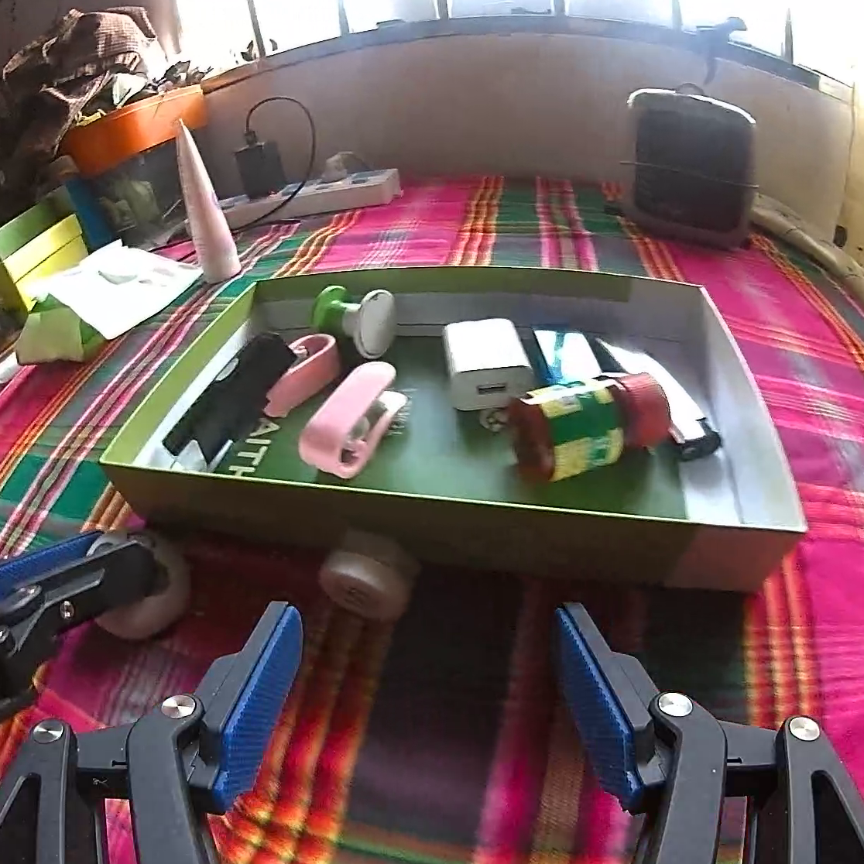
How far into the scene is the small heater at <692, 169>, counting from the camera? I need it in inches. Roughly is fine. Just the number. 11
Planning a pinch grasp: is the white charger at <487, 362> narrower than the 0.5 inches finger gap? no
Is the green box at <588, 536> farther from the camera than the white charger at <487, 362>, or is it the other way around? white charger
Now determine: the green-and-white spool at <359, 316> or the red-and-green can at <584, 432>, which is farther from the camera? green-and-white spool
